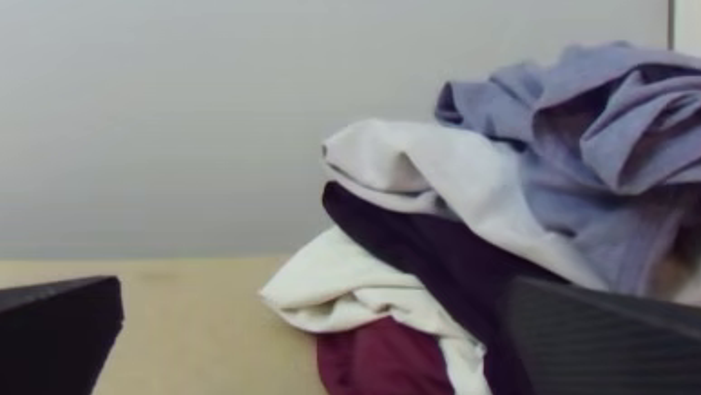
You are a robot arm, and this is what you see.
[request] Tell me the distance from the viewpoint to point (499, 191). Give it in cm.
[reply] ~30.5 centimetres
[request] Roughly how far is point (336, 144) from point (426, 17) in the actual scene (cm)?
[reply] ~32.3 centimetres
[request] How far into the scene is point (426, 17), counting from the camera (cm)?
[reply] ~65.8 centimetres
[request] Okay, point (336, 144) versus point (176, 138): which one's closer to the camera?
[reply] Point (336, 144)
[request] distance from camera to point (633, 154) (cm)?
[reply] ~22.7 centimetres
[request] What's the depth of point (364, 310) in this frame (cm)?
[reply] ~37.1 centimetres
[request] Guess how far point (489, 232) is from the lens. Give it in cm.
[reply] ~29.9 centimetres
